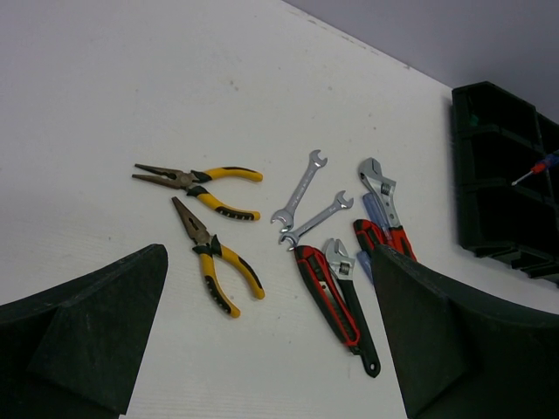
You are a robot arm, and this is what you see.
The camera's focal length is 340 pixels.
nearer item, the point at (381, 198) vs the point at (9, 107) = point at (9, 107)
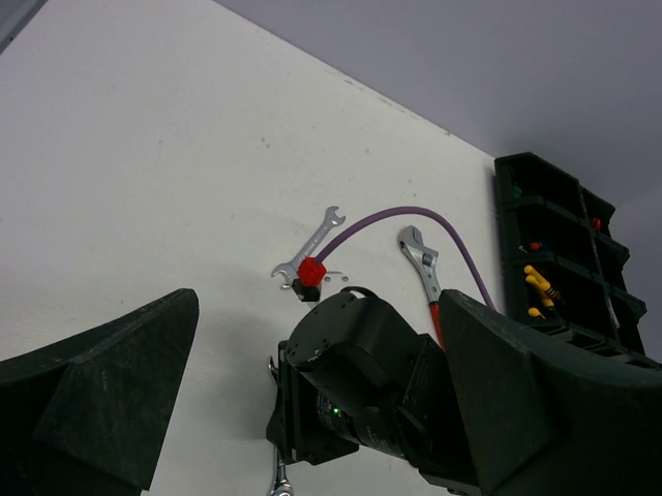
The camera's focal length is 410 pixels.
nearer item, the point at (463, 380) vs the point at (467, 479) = point at (463, 380)
